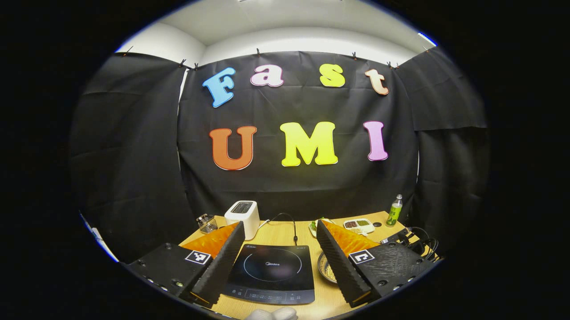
As for point (198, 134) and point (378, 214), the farther away is point (198, 134).
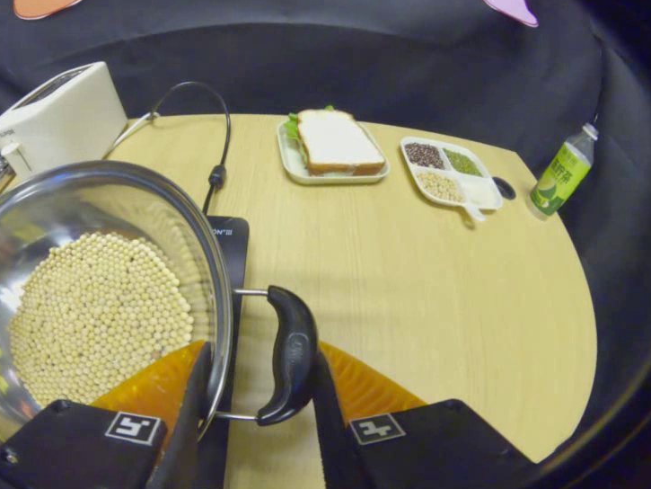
As for point (238, 215) and point (442, 121), the farther away is point (442, 121).
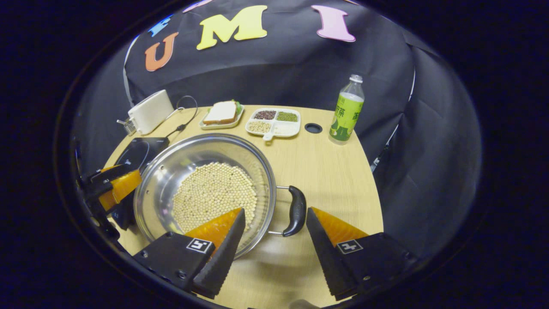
As for point (374, 72) and point (240, 259), the farther away is point (374, 72).
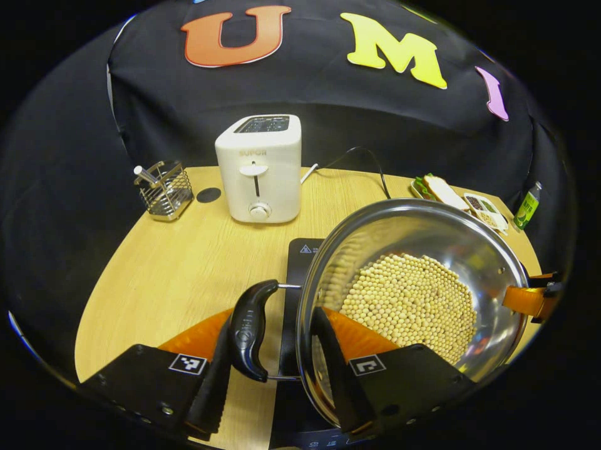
As for point (154, 340) and point (312, 132), the farther away is point (312, 132).
